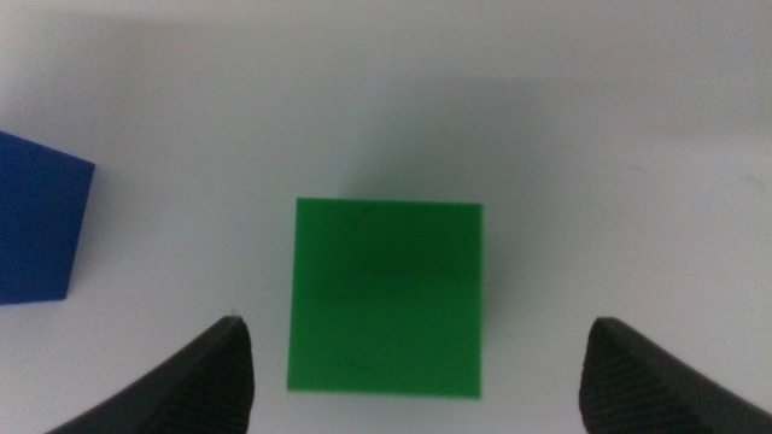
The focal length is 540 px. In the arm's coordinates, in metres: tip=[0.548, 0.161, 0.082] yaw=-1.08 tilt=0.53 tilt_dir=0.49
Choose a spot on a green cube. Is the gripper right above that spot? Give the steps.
Green cube: at (384, 330)
Going straight down, the gripper lands at: (408, 359)
Offset right in the image ~ -0.007 m
Offset up in the image ~ 0.007 m
Image right, in the arm's axes = (cos(yaw), sin(yaw)) = (cos(-1.08), sin(-1.08)) = (0.471, -0.882)
Image up, in the arm's axes = (-sin(yaw), cos(yaw)) = (0.882, 0.471)
Move = offset right * image right + offset up * image up = -0.007 * (0.471, -0.882) + 0.007 * (0.882, 0.471) = (0.003, 0.009) m
New position = tip + move = (0.548, 0.161) + (0.003, 0.009) = (0.551, 0.170) m
Distance to move = sqrt(0.003**2 + 0.009**2) = 0.009 m
Lined up (within 0.02 m)? 0.009 < 0.02, so yes
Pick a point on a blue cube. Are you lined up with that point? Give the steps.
Blue cube: at (44, 175)
Going straight down, the gripper lands at: (408, 359)
Offset right in the image ~ -0.110 m
Offset up in the image ~ 0.054 m
Image right, in the arm's axes = (cos(yaw), sin(yaw)) = (cos(-1.08), sin(-1.08)) = (0.471, -0.882)
Image up, in the arm's axes = (-sin(yaw), cos(yaw)) = (0.882, 0.471)
Move = offset right * image right + offset up * image up = -0.110 * (0.471, -0.882) + 0.054 * (0.882, 0.471) = (-0.004, 0.122) m
New position = tip + move = (0.548, 0.161) + (-0.004, 0.122) = (0.544, 0.283) m
Distance to move = sqrt((-0.004)**2 + 0.122**2) = 0.122 m
Lined up (within 0.02 m)? 0.122 >= 0.02, so no
